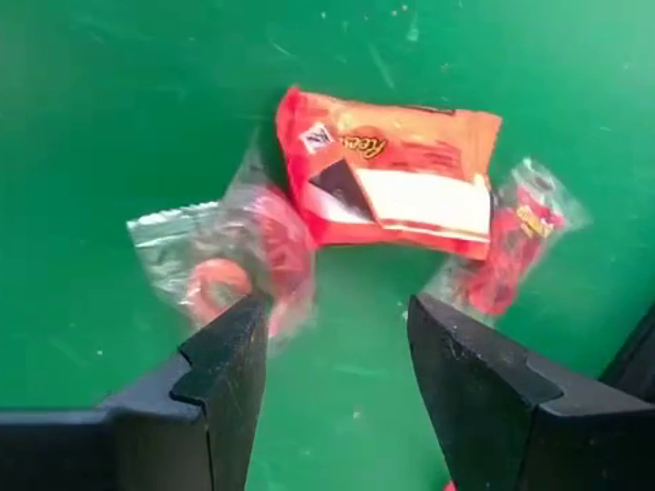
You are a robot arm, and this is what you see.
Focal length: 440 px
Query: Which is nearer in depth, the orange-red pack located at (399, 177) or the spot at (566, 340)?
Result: The orange-red pack located at (399, 177) is nearer.
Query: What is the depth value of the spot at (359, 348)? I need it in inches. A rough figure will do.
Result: Maybe 7in.
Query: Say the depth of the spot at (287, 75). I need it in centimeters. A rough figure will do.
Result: I'd say 14cm.
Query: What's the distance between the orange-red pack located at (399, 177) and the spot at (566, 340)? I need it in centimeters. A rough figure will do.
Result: Around 13cm, point to point.
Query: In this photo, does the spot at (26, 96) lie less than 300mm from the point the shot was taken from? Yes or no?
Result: Yes.
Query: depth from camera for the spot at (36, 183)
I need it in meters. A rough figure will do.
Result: The spot at (36, 183) sits about 0.13m away.
